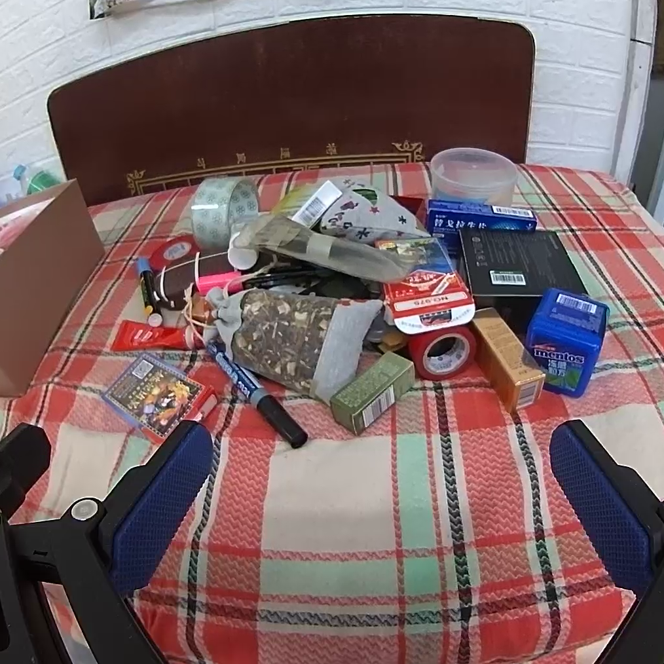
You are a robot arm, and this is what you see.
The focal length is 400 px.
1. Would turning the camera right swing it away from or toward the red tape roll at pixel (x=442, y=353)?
toward
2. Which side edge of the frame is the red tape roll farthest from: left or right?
left
